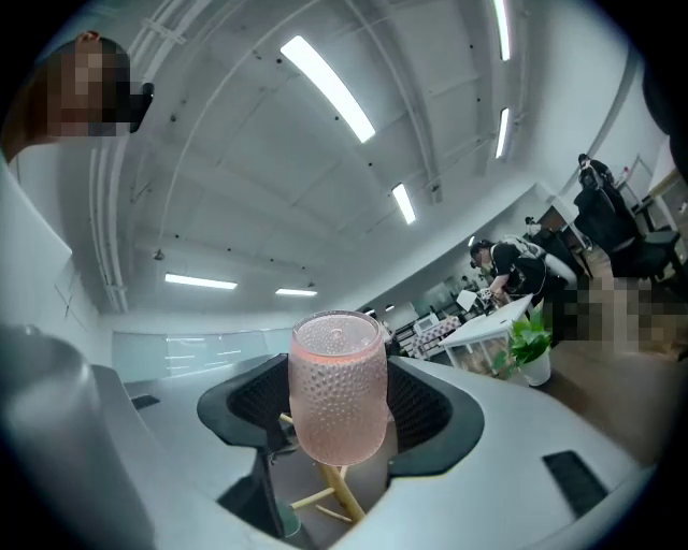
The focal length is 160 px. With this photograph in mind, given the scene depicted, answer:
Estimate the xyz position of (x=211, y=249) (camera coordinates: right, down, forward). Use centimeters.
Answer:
(-258.8, -52.9, 272.8)

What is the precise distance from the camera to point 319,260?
4628mm

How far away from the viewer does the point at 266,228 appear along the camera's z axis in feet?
9.836

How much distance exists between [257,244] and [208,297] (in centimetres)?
172.6

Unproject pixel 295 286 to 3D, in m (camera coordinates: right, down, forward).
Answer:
(-1.405, 0.312, 4.881)

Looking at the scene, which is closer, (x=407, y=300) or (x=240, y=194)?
(x=240, y=194)

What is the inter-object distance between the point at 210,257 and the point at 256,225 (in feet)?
3.945

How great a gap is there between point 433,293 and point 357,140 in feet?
16.541

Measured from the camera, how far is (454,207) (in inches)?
141.84

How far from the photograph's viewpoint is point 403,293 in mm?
5783

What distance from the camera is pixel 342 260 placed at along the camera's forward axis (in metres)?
5.068

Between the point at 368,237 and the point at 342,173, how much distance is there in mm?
2213

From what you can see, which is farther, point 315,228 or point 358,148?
point 315,228

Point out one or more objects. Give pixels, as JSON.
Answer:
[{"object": "pink cup", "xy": [339, 402]}]

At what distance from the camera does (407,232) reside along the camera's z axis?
13.876ft

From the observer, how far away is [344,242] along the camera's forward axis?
4295 mm

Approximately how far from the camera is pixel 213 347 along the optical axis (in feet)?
8.781

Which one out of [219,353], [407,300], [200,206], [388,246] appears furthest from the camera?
[407,300]
